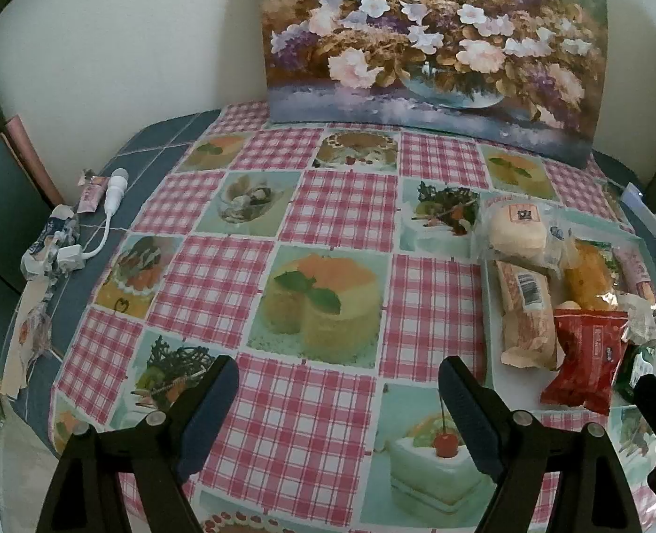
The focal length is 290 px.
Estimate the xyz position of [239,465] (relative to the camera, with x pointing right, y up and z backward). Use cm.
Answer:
(-7.1, -15.4, -17.9)

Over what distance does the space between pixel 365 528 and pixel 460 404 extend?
151 millimetres

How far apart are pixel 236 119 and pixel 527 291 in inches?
22.60

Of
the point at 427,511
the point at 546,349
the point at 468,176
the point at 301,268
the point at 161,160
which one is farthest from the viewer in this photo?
the point at 161,160

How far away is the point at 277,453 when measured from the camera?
7.26 inches

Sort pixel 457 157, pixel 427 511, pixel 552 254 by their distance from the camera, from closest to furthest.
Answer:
1. pixel 427 511
2. pixel 552 254
3. pixel 457 157

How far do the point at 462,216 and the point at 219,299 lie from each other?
0.921 feet

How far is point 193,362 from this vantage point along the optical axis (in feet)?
0.775

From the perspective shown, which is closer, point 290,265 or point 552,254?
point 552,254

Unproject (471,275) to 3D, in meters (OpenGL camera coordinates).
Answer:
(0.140, -0.008, -0.259)

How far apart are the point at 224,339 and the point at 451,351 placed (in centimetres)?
20.1

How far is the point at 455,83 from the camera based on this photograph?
0.352 meters

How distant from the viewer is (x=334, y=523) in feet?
0.479

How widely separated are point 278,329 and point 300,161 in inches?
9.71

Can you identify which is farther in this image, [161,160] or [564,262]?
[161,160]

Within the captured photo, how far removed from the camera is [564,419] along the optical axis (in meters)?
0.162

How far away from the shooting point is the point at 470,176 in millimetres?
342

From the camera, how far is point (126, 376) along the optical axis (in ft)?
0.754

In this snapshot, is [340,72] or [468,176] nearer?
[468,176]

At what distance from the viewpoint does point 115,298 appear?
29.0 centimetres

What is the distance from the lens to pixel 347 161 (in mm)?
375

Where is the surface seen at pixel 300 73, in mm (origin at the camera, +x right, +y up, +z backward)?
(-49, 324, -404)

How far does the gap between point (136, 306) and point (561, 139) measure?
2.226 ft
